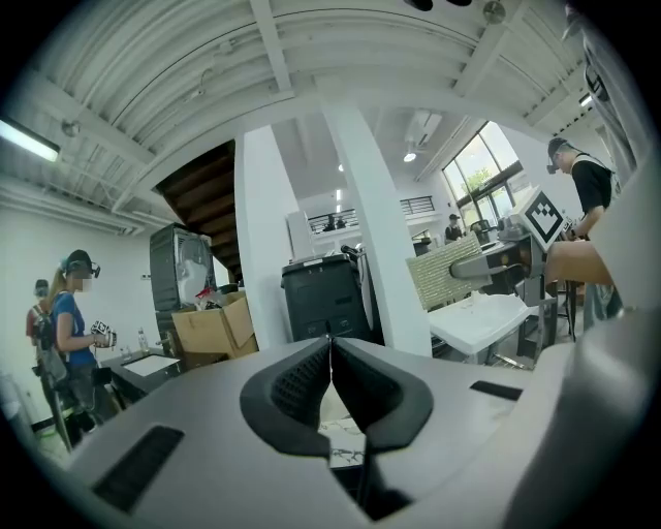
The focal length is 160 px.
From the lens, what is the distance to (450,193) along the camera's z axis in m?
5.502

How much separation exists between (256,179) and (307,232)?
3.553ft

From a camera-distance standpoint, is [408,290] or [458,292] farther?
[408,290]

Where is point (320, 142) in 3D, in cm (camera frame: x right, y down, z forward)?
(-31.0, -376.7, 423.3)

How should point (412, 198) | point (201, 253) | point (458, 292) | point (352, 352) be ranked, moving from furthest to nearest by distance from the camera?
point (412, 198) > point (201, 253) > point (458, 292) > point (352, 352)

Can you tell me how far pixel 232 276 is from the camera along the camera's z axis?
3.050 metres

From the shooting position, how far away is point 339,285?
1126 mm

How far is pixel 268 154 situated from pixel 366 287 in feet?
7.579

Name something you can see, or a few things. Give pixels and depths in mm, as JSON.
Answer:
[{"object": "black bin", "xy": [324, 301], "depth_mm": 1103}, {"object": "white column", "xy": [377, 239], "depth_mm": 802}]

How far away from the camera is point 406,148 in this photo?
4730mm

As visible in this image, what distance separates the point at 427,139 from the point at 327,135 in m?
3.562

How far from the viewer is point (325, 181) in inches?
220.94

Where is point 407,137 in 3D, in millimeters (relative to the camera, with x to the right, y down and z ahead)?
(2685, -4308, 4290)

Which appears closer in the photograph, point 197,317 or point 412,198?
point 197,317

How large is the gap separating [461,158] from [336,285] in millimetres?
7309

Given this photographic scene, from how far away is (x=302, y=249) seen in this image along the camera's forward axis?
7.517ft

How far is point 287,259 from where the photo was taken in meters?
1.971

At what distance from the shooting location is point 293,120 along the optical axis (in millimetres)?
3298
